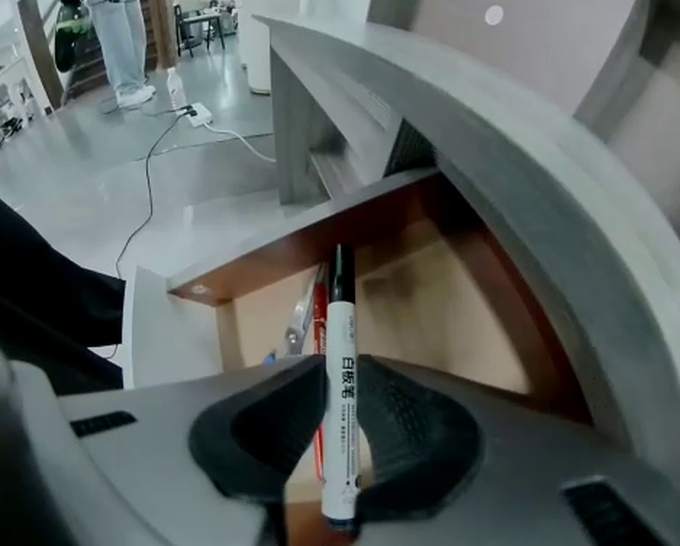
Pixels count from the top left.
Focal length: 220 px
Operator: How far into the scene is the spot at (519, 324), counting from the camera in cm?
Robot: ~13.1cm
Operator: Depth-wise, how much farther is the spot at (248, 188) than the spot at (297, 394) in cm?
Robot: ~83.1cm
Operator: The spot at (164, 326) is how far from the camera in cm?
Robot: ~12.9cm
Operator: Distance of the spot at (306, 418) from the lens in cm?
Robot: ~9.2cm
